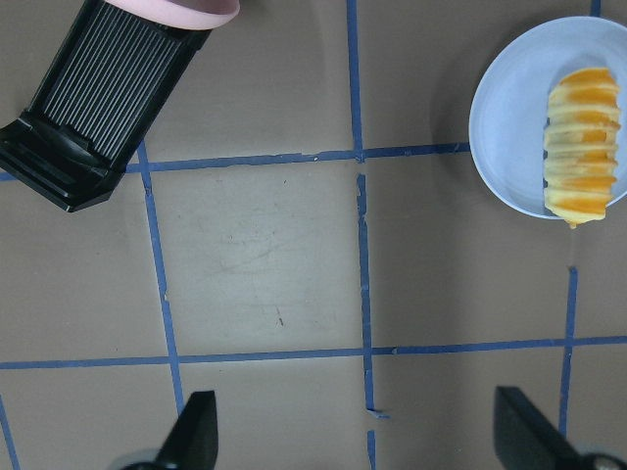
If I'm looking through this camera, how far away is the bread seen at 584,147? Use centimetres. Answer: Along the camera's viewing axis, the bread seen at 584,147 is 43.6 centimetres out.
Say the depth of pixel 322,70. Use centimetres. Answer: The range from the camera to pixel 322,70 is 47.7 centimetres.
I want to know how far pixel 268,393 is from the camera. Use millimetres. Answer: The distance between the lens and pixel 268,393 is 574 millimetres.
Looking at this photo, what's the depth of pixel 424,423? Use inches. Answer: From the lens, pixel 424,423 is about 22.7 inches away.
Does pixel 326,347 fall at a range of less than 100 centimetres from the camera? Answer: Yep.
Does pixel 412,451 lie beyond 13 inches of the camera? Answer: Yep.
